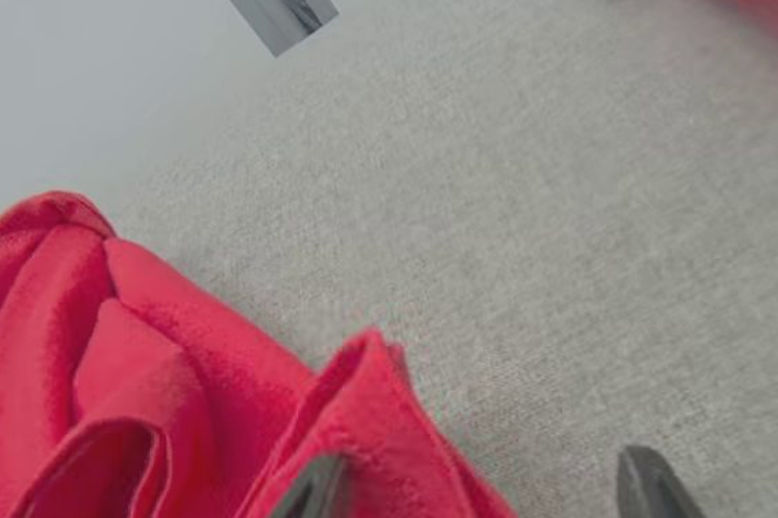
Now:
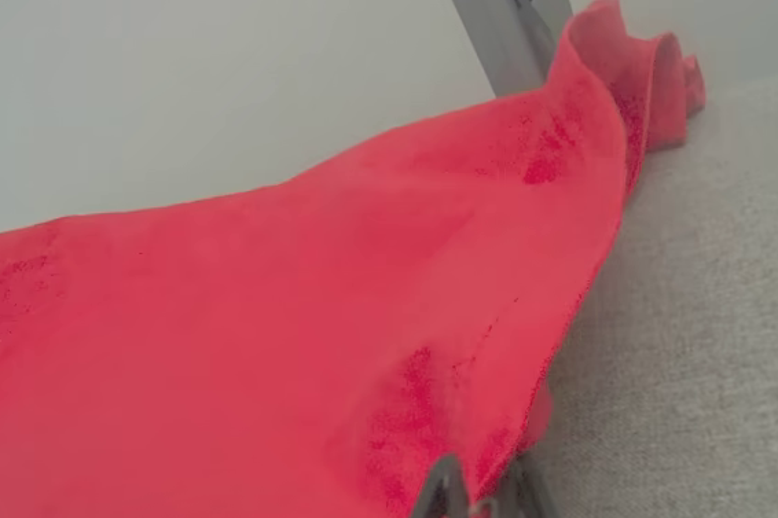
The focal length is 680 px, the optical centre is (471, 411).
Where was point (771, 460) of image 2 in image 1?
[367, 68]
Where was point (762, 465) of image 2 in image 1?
[364, 72]
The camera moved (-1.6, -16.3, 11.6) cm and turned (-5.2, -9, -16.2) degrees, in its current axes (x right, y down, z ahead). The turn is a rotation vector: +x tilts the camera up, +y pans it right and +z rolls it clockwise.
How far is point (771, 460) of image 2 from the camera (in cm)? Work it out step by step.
Same point in image 1: (367, 68)
Lens distortion: small
With the camera's turn undone = (367, 68) rotated by (5.2, 9, 16.2) degrees = (584, -14)
Parallax in y = -14 - 460 = -474 px
Pixels from centre = -14 - 411 = -425 px
Depth = (focal length × move down - pixels from centre × move ahead) / parallax = (680 × (-16.3) - (-425) × 11.6) / (-474) = (-11084 - (-4930)) / (-474) = -6154 / (-474) = 13.0 cm
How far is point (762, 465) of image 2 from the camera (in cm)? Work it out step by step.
Same point in image 1: (364, 72)
Lens distortion: small
With the camera's turn undone = (364, 72) rotated by (5.2, 9, 16.2) degrees = (580, -10)
Parallax in y = -10 - 465 = -475 px
Pixels from centre = -10 - 411 = -421 px
Depth = (focal length × move down - pixels from centre × move ahead) / parallax = (680 × (-16.3) - (-421) × 11.6) / (-475) = (-11084 - (-4883.6)) / (-475) = -6200.4 / (-475) = 13.1 cm
